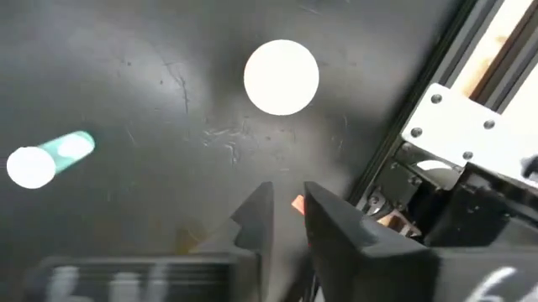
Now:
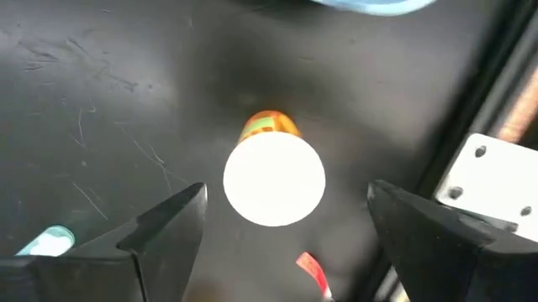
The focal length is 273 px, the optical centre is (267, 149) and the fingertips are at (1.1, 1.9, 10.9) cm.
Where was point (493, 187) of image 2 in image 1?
[444, 130]
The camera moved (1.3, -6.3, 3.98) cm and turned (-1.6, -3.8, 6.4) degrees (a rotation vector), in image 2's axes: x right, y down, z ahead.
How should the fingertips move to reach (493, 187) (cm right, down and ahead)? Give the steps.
In image 1: (444, 130)
Lens distortion: small
Without the rotation = (444, 130) rotated by (1.6, 3.8, -6.4) degrees = (468, 100)
Parallax in y = 100 - 187 = -87 px
Pixels from centre = 100 - 149 = -49 px
Depth = (focal length · move down - pixels from centre · move ahead) / parallax = (273 · (-6.3) - (-49) · 3.98) / (-87) = (-1719.9 - (-195.02)) / (-87) = -1524.88 / (-87) = 17.5 cm
Right of the camera ≈ 14.8 cm
Down from the camera ≈ 2.5 cm
Offset = (right, down, depth) - fingertips = (14.8, 2.5, 17.5) - (1.1, 1.9, 10.9) = (13.7, 0.6, 6.6) cm
Between the fingers? no
